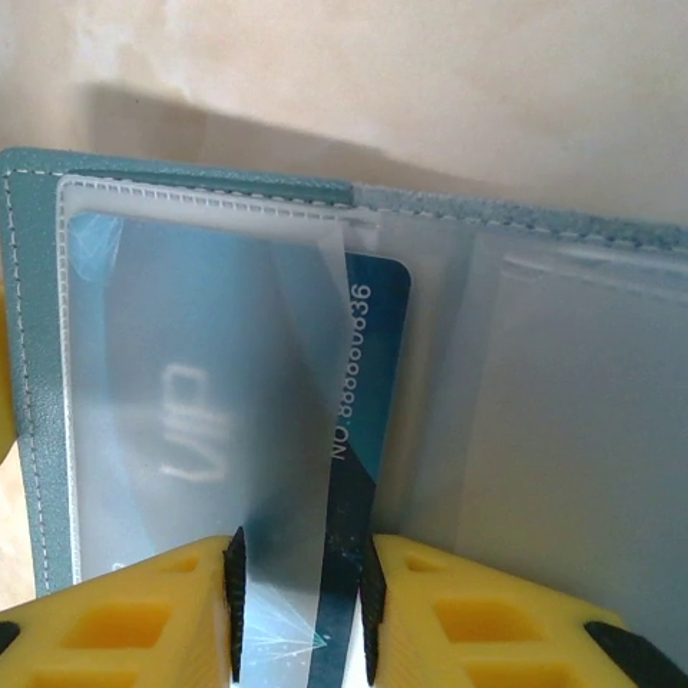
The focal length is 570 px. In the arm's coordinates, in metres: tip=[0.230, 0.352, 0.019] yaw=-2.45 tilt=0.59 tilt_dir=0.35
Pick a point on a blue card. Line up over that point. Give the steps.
Blue card: pixel (373, 376)
Going straight down, the gripper lands at: (302, 563)
Error right in the image ≈ 0.011 m
Error up in the image ≈ 0.034 m
Image right, in the arm's axes = (cos(yaw), sin(yaw)) = (cos(-2.45), sin(-2.45)) = (-0.770, -0.638)
Image up, in the arm's axes = (-sin(yaw), cos(yaw)) = (0.638, -0.770)
Move = error right * image right + error up * image up = 0.011 * (-0.770, -0.638) + 0.034 * (0.638, -0.770) = (0.013, -0.033) m
Goal = tip + move = (0.230, 0.352) + (0.013, -0.033) = (0.243, 0.319) m
Distance to move = sqrt(0.013^2 + (-0.033)^2) = 0.035 m
Lined up before moving (within 0.02 m)? 0.035 >= 0.02, so no
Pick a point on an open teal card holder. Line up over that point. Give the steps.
Open teal card holder: pixel (33, 432)
Going straight down, the gripper lands at: (302, 563)
Error right in the image ≈ -0.050 m
Error up in the image ≈ 0.016 m
Image right, in the arm's axes = (cos(yaw), sin(yaw)) = (cos(-2.45), sin(-2.45)) = (-0.770, -0.638)
Image up, in the arm's axes = (-sin(yaw), cos(yaw)) = (0.638, -0.770)
Move = error right * image right + error up * image up = -0.050 * (-0.770, -0.638) + 0.016 * (0.638, -0.770) = (0.049, 0.020) m
Goal = tip + move = (0.230, 0.352) + (0.049, 0.020) = (0.279, 0.372) m
Distance to move = sqrt(0.049^2 + 0.020^2) = 0.053 m
Lined up before moving (within 0.02 m)? 0.053 >= 0.02, so no
